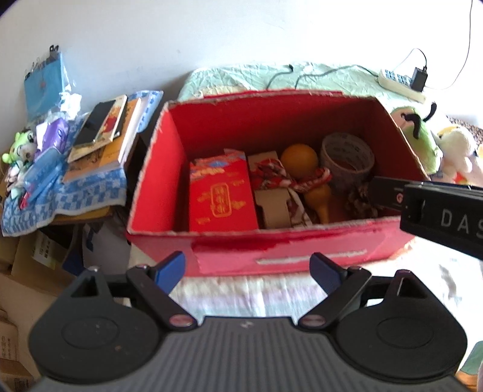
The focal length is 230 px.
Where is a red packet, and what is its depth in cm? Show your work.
Location: (222, 198)
Edge pixels: (189, 191), (251, 190)
Size in pixels = sqrt((251 - 189)**2 + (191 - 190)**2) = 62 px
Physical size ~ 8.2 cm
Distance from the camera = focal length * physical size / size in pixels = 230 * 8.2 / 62 = 30.4 cm
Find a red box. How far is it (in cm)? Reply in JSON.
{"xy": [169, 168], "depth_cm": 27.1}
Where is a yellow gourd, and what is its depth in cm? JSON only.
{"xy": [302, 162], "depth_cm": 30.1}
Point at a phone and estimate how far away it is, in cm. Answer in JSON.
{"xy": [95, 121], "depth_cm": 45.3}
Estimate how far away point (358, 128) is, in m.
0.305
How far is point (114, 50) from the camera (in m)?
0.489
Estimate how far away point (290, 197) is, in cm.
29.5
